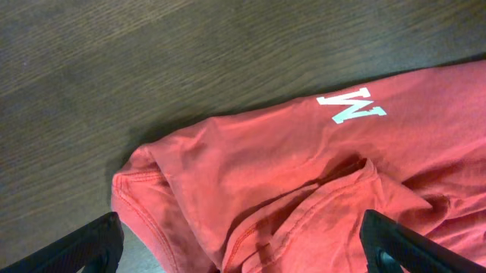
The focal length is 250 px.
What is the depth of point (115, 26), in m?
0.195
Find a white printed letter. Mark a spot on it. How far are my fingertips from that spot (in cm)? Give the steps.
Where the fingertips would meet: at (241, 224), depth: about 9.5 cm
White printed letter: at (353, 103), depth: about 19.9 cm
Ahead = object depth - fingertip depth = 19.9 - 9.5 = 10.4 cm
Right of the fingertips: about 9.0 cm
Down from the fingertips: about -6.1 cm
Distance = sqrt(ahead^2 + right^2 + down^2) = sqrt(10.4^2 + 9.0^2 + (-6.1)^2) = 15.0 cm
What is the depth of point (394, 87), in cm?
19.8
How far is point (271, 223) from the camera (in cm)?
20.8
